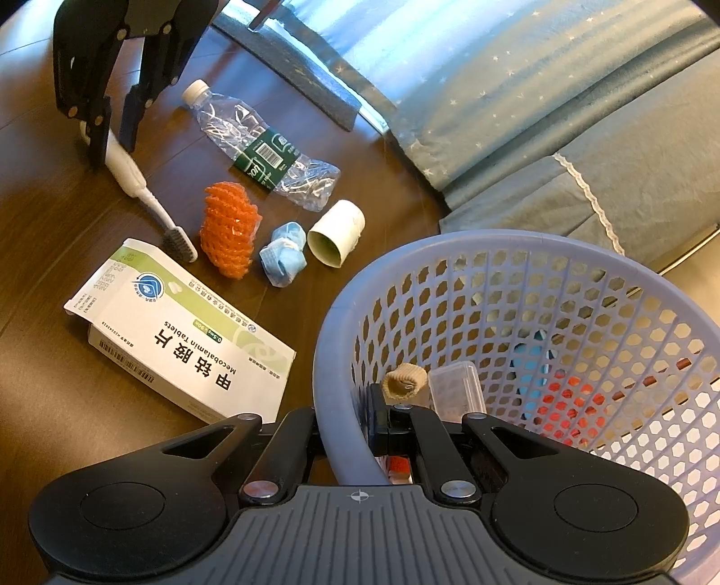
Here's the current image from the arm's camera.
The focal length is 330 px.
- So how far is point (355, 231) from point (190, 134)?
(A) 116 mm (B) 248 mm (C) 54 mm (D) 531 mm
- B
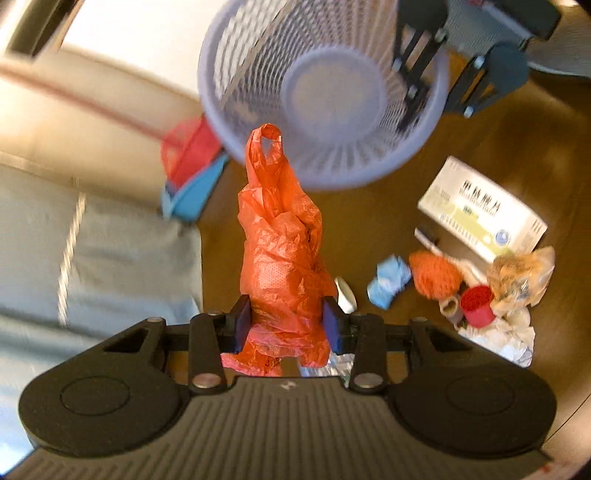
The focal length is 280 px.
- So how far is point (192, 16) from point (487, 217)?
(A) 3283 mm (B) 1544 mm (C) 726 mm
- C
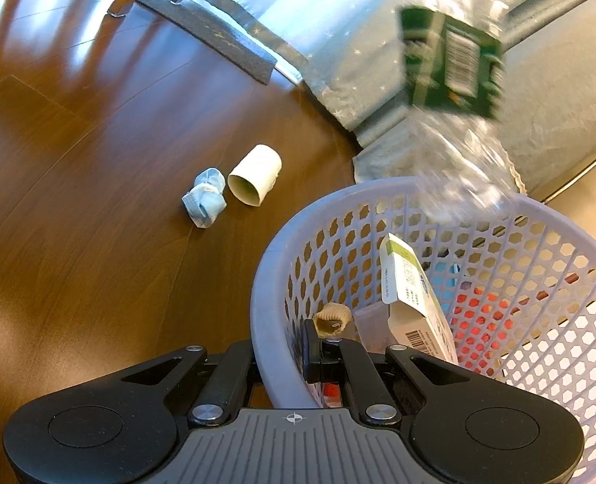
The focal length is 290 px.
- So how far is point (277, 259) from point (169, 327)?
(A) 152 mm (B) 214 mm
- A
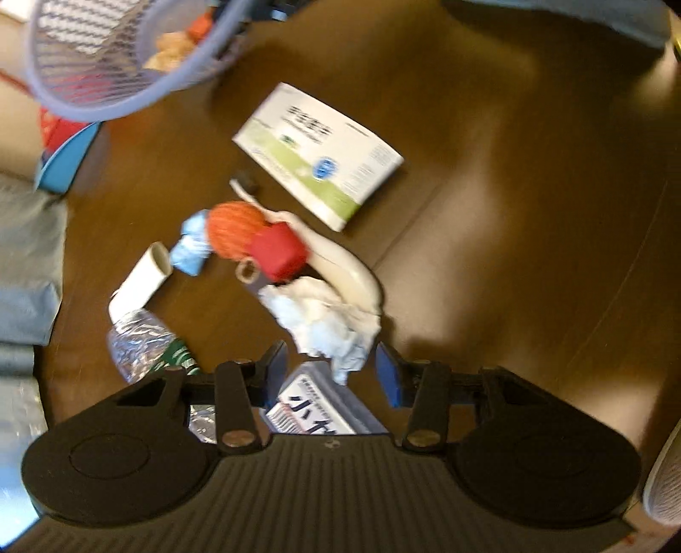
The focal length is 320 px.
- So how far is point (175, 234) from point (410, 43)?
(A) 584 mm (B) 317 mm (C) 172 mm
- B
